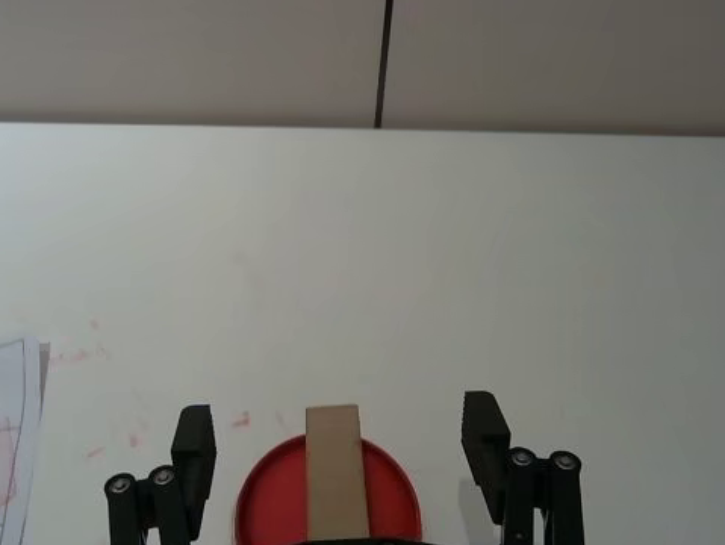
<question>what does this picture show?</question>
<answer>an open black gripper reaching toward a tan block on a round red dish on a white surface.</answer>
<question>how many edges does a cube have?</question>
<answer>12 edges</answer>
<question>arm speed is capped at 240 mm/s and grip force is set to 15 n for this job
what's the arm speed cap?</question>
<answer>240 mm/s</answer>
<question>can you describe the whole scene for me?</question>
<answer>a black two-finger gripper is open over a white surface with some faint reddish marks on it. between the fingers is a round red dish with a tan rectangular block over it. part of a sheet of paper shows at the left edge, and a grey panelled surface with a dark seam runs across the top.</answer>
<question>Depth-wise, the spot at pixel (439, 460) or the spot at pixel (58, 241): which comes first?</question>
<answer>The spot at pixel (439, 460).</answer>
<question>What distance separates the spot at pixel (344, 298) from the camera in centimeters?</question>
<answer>30.5cm.</answer>
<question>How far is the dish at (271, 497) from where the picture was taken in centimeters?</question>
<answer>21.5cm.</answer>
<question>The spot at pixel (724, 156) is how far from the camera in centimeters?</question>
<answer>42.0cm.</answer>
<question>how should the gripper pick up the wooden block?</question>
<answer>close the jaws gently on its two long sides and lift it straight up.</answer>
